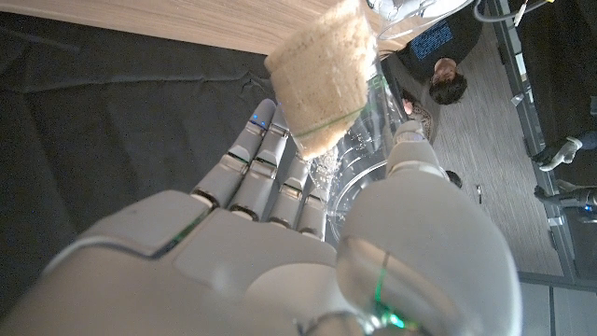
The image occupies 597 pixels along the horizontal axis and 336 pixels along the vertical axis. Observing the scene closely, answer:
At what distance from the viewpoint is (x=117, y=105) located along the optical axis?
1.318 feet

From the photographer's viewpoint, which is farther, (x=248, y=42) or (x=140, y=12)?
(x=248, y=42)

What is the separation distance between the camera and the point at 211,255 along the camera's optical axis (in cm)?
6.1

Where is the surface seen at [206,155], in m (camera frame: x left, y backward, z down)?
(0.212, -0.459, -0.041)

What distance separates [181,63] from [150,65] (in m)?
0.061

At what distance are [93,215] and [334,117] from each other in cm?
45.3

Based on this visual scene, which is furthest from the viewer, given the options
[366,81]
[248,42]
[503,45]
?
[503,45]

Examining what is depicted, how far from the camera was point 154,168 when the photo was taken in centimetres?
40.4

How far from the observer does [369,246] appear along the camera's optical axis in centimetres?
4.9

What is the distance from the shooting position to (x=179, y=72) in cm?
47.0

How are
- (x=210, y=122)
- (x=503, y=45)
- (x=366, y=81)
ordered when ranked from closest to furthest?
(x=366, y=81) < (x=210, y=122) < (x=503, y=45)

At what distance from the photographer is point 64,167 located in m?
0.349

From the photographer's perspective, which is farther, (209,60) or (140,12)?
(209,60)

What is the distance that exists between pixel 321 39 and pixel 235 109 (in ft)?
1.593

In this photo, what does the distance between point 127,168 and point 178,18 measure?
295 millimetres

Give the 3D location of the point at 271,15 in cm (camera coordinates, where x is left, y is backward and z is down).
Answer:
(7.1, -48.6, -34.7)

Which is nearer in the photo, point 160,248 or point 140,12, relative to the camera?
point 160,248

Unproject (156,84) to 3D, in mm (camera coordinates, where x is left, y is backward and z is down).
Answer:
(312, -443, -180)

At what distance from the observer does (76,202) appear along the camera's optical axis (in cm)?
34.6

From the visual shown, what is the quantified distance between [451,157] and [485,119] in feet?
1.170

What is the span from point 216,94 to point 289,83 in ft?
1.583

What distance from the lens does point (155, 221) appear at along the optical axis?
0.063 metres

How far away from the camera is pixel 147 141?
42.0cm
